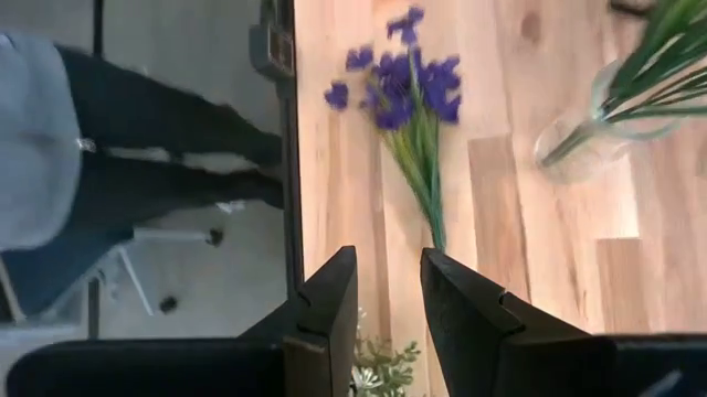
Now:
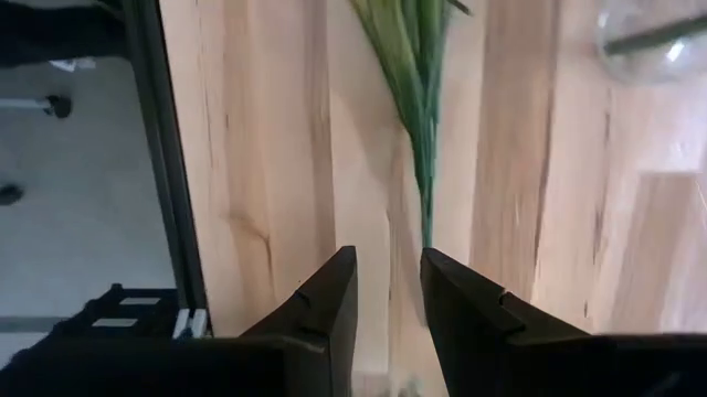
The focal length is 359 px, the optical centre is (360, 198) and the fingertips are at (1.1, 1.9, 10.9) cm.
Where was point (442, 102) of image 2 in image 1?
[446, 201]
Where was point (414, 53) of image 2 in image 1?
[420, 171]
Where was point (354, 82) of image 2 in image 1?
[396, 193]
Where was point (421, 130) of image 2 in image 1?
[431, 212]
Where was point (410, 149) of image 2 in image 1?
[429, 229]
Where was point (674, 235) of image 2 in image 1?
[639, 286]
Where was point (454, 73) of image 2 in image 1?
[454, 185]
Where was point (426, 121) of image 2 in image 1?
[433, 208]
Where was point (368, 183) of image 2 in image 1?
[407, 255]
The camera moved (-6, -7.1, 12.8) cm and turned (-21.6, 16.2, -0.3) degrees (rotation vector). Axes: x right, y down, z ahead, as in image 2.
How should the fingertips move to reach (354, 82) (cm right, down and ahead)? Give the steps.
In image 1: (396, 193)
Lens distortion: small
Corrected for the turn = (396, 193) rotated by (21.6, -16.2, 0.3) degrees = (291, 48)
Parallax in x = 291 - 354 = -63 px
Pixels from centre = 291 - 360 = -69 px
Depth = (focal length * move right - pixels from centre * move ahead) / parallax = (359 * (-6) - (-69) * 12.8) / (-63) = (-2154 - (-883.2)) / (-63) = -1270.8 / (-63) = 20.2 cm
Right of the camera = (x - centre x) * depth / focal length = (354 - 360) * 20.2 / 359 = -0.3 cm
Down from the camera = (y - centre y) * depth / focal length = (82 - 198) * 20.2 / 359 = -6.5 cm
Offset = (right, down, depth) - fingertips = (-0.3, -6.5, 20.2) - (1.1, 1.9, 10.9) = (-1.4, -8.4, 9.3) cm
Would closing now pinch that exact spot? no
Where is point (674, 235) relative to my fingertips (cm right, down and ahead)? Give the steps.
In image 1: (639, 286)
Lens distortion: small
Corrected for the turn = (639, 286) rotated by (21.6, -16.2, 0.3) degrees = (499, 146)
Parallax in x = 499 - 674 = -175 px
Pixels from centre = 499 - 360 = 139 px
Depth = (focal length * move right - pixels from centre * move ahead) / parallax = (359 * (-6) - 139 * 12.8) / (-175) = (-2154 - 1779.2) / (-175) = -3933.2 / (-175) = 22.5 cm
Right of the camera ~ 20.0 cm
Down from the camera ~ 2.4 cm
Offset = (right, down, depth) - fingertips = (20.0, 2.4, 22.5) - (1.1, 1.9, 10.9) = (18.9, 0.5, 11.6) cm
Would closing now pinch that exact spot? no
